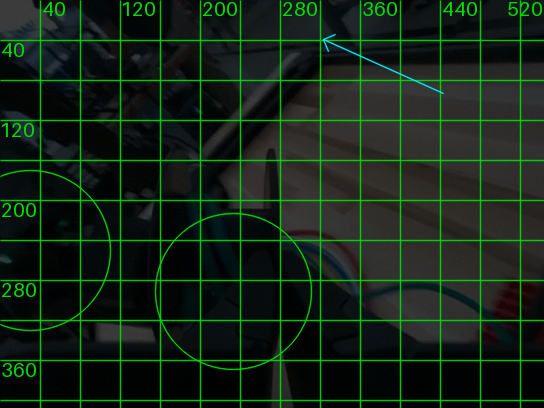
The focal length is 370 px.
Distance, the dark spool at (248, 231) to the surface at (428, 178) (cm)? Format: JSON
{"result_cm": 29.6}

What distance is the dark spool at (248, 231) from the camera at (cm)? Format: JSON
{"result_cm": 12.0}

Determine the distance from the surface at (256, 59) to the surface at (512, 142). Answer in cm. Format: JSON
{"result_cm": 382.9}

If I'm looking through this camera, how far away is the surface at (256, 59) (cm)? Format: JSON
{"result_cm": 385.0}

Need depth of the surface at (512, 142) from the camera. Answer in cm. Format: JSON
{"result_cm": 33.3}

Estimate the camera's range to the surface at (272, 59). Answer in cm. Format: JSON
{"result_cm": 351.6}

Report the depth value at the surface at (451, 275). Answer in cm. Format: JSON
{"result_cm": 29.2}

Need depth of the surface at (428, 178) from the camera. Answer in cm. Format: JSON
{"result_cm": 36.7}

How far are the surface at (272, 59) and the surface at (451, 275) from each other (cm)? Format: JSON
{"result_cm": 353.3}

